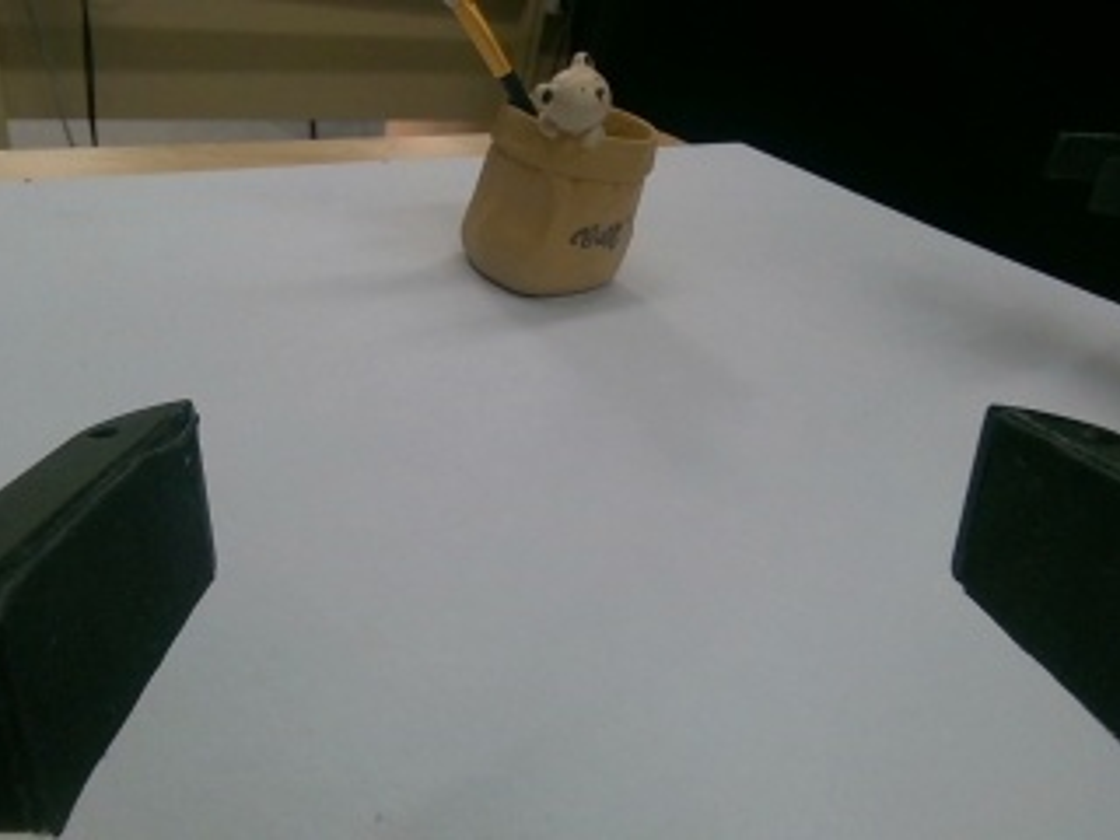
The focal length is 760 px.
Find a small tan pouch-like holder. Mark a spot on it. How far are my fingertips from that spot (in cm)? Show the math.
Where the fingertips would meet: pixel (571, 433), depth ≈ 11.2 cm
Small tan pouch-like holder: pixel (551, 208), depth ≈ 33.9 cm
Ahead = object depth - fingertip depth = 33.9 - 11.2 = 22.7 cm
Right of the fingertips ≈ 1.1 cm
Down from the fingertips ≈ -9.7 cm
Total distance = sqrt(ahead^2 + right^2 + down^2) = sqrt(22.7^2 + 1.1^2 + (-9.7)^2) = 24.7 cm
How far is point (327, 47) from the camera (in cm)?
161.3
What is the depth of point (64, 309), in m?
0.278
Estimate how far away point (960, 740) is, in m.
0.200
